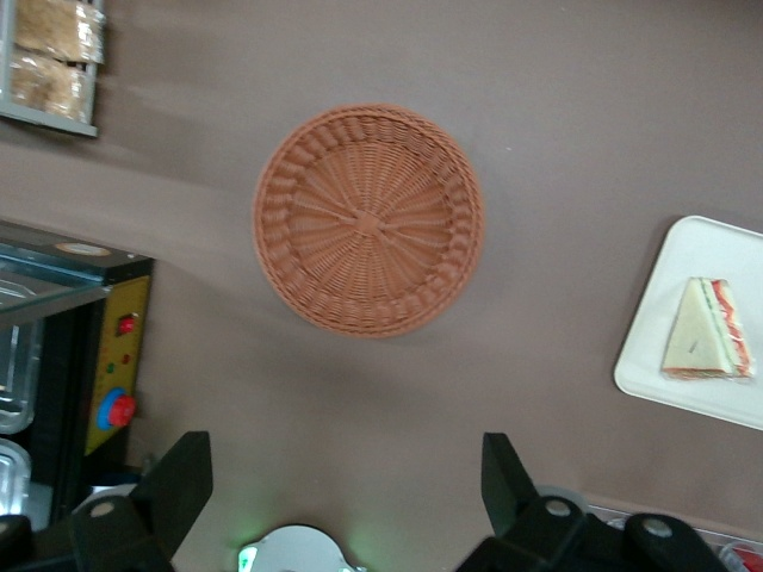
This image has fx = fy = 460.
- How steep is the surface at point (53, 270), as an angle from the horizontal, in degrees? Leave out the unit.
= 9
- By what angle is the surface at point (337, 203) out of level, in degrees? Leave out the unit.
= 3
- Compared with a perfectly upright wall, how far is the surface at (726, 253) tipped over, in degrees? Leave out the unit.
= 90
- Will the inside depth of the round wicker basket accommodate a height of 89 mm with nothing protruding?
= No.
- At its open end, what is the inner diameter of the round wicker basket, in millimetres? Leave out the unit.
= 274
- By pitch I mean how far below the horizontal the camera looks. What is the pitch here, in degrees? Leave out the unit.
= 80
